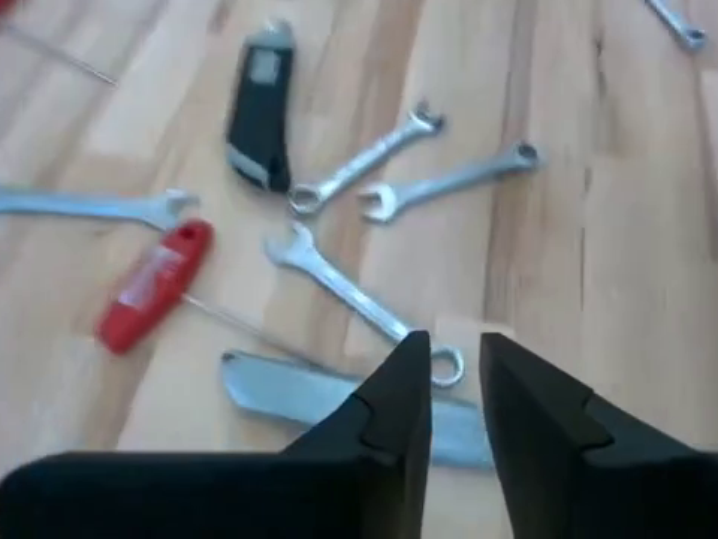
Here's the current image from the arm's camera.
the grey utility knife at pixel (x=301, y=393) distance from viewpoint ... 8.7 inches
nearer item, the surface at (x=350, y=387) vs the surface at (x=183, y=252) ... the surface at (x=350, y=387)
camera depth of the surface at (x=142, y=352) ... 9.8 inches
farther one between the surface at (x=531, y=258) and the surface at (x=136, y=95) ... the surface at (x=136, y=95)
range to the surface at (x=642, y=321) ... 10.0 inches
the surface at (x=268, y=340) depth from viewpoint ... 9.9 inches
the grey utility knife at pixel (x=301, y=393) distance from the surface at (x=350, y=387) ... 0.9 inches
